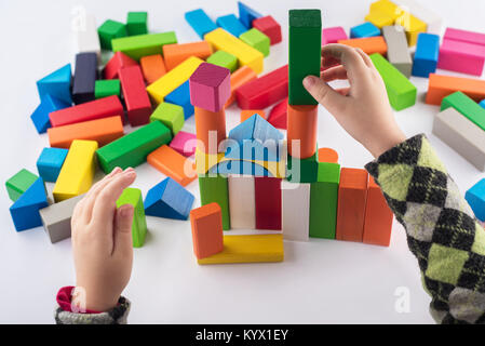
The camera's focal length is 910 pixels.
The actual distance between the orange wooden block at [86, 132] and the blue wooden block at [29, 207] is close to 13.6 centimeters.
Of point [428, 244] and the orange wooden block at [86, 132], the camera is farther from the orange wooden block at [86, 132].
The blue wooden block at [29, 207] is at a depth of 93.5 centimeters.
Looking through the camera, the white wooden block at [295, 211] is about 90.8 centimeters away.
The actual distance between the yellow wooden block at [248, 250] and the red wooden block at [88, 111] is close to 28.7 centimeters.
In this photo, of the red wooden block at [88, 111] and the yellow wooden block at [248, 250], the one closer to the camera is the yellow wooden block.
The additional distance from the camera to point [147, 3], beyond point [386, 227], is 39.1 centimeters.
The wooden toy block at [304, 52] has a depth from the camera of 81.2 centimeters.
